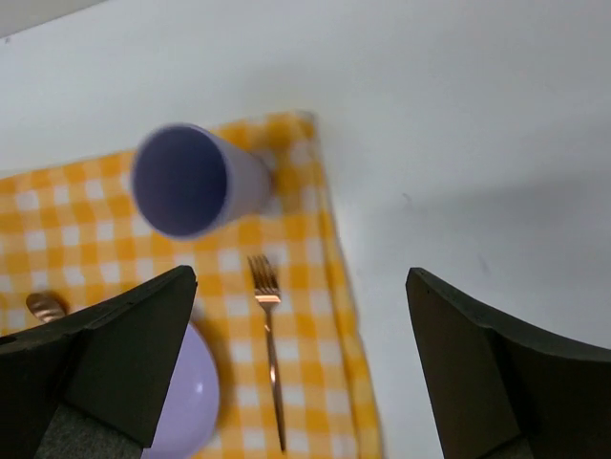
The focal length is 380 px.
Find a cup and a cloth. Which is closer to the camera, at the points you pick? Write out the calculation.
Cup: pixel (196, 182), depth: about 34.6 cm
Cloth: pixel (77, 241), depth: about 44.9 cm
Comparison: 34.6 < 44.9
Answer: cup
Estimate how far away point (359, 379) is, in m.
0.379
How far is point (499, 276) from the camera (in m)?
0.348
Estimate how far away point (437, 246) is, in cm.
35.9
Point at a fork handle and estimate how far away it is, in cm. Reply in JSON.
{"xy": [274, 377], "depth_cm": 39.9}
